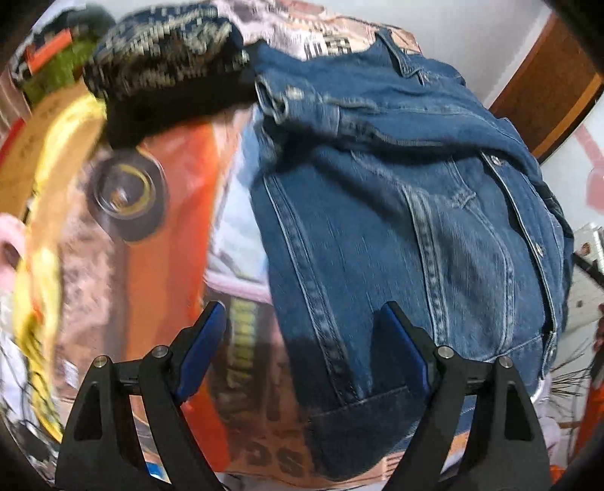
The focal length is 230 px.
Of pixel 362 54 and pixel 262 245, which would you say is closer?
pixel 262 245

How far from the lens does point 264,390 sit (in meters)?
0.125

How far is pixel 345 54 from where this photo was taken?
26.0 cm

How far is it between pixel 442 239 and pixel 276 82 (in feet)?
0.664

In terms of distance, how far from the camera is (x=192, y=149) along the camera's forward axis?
23.9cm

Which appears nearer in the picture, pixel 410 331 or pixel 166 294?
pixel 410 331

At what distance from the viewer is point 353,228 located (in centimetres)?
14.7

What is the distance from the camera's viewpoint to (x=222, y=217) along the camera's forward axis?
176 millimetres

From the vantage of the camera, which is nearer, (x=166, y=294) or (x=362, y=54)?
(x=166, y=294)

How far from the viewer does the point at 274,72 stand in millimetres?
202

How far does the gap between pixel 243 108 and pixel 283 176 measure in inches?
6.41

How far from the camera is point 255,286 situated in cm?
14.6

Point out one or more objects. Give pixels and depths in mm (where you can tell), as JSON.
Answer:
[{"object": "colourful printed blanket", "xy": [159, 234], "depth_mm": 205}, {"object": "blue denim jacket", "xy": [396, 212], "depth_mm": 143}, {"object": "dark patterned garment", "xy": [162, 64]}]

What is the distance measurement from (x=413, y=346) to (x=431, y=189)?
134 mm

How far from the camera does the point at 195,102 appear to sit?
233 millimetres

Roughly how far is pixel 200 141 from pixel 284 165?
146 millimetres

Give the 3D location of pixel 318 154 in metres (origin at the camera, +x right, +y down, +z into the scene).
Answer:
(0.012, -0.069, 0.169)

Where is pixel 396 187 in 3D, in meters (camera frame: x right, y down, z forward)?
(0.066, -0.040, 0.150)
